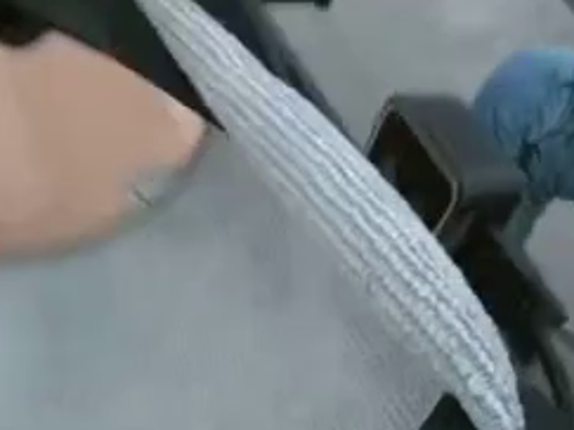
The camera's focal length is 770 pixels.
Let me know the depth of the spot at 12,157. No need to be exact.
=> Roughly 0.26 m.
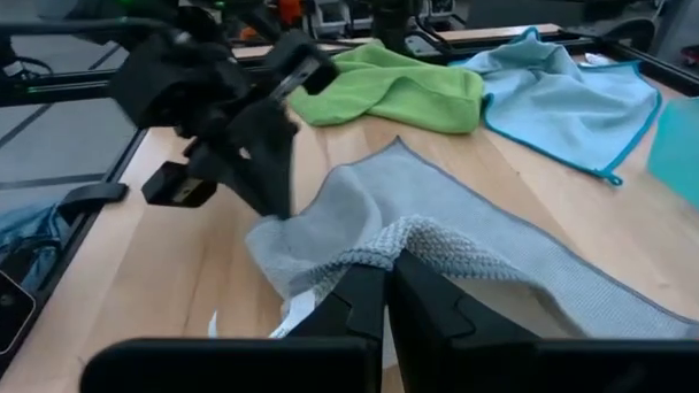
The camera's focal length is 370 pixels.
Let me know the depth of the spot at 27,135. No need to be exact.
=> Roughly 2.16 m.
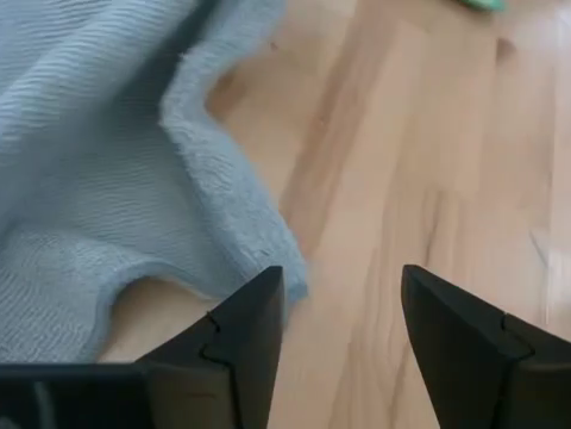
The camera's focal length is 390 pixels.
Let me know the depth of the spot at 380,62. No need to be exact.
=> Roughly 0.21 m.
